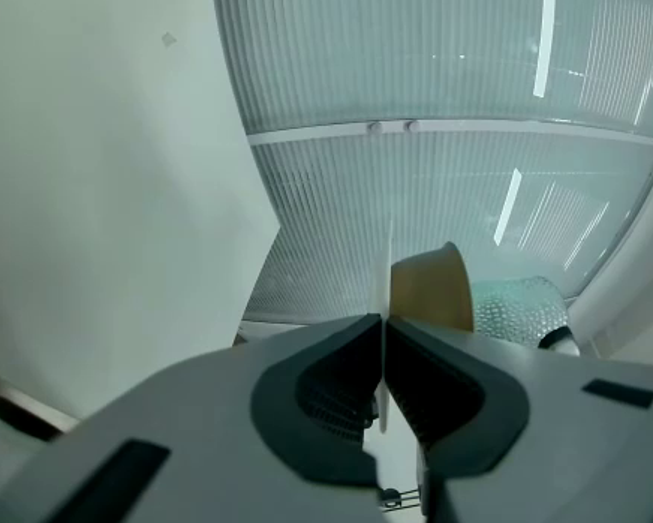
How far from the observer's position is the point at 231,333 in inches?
19.86

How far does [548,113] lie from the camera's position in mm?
346

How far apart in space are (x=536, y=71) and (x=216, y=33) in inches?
30.97

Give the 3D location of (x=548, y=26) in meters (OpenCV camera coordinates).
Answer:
(0.509, -0.552, 0.180)

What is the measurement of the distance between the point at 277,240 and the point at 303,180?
0.31m

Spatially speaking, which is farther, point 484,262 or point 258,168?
point 484,262

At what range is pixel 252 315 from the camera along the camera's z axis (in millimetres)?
1494

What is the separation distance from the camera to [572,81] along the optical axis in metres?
0.25

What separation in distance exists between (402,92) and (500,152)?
355 mm

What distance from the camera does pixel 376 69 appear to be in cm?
40.5

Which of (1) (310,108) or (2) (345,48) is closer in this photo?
(2) (345,48)

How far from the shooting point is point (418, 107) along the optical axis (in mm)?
452

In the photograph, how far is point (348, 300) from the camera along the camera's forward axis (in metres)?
1.18

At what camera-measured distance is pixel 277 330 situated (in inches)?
61.95

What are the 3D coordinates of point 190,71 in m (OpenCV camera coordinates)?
(-0.270, -0.320, 0.307)

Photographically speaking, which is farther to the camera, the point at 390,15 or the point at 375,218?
the point at 375,218

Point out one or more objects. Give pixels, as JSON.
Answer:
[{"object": "glass", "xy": [517, 313]}, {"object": "saucer", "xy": [432, 286]}]

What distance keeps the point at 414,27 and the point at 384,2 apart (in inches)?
3.59
